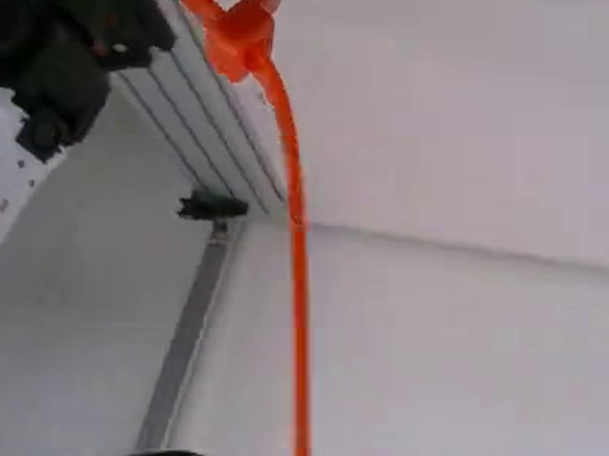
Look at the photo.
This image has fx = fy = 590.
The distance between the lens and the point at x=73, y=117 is 0.413 m.
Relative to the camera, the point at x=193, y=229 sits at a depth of 0.991 m.
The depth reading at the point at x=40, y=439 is 0.872 m.
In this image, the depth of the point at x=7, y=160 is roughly 0.375 m.
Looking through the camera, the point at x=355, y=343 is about 0.853 m away.
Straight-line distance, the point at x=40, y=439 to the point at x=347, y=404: 0.456 m.
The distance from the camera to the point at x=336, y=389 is 0.831 m.
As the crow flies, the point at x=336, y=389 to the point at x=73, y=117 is 0.555 m.
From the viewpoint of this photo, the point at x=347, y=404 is 0.819 m away.
